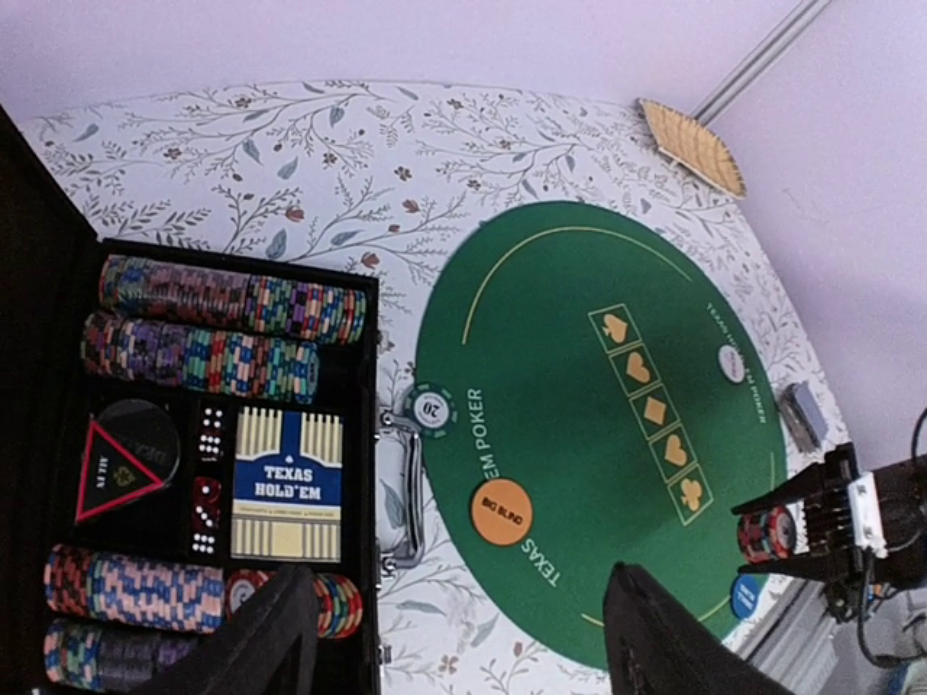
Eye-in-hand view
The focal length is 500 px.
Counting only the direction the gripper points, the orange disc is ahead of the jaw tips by 194 mm.
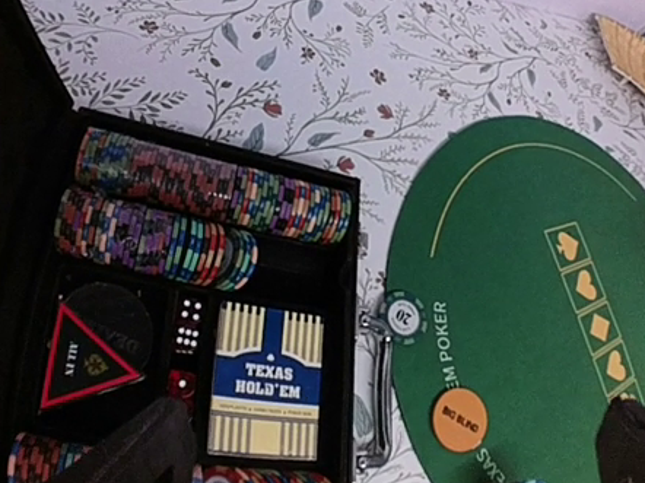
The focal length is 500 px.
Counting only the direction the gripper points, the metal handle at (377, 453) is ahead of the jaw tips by 127 mm.
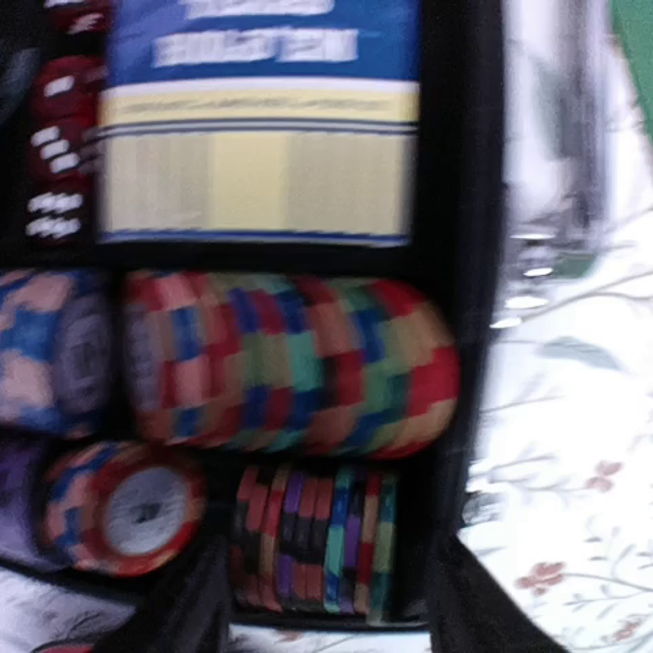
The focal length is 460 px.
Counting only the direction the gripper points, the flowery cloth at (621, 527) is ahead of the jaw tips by 28 mm.
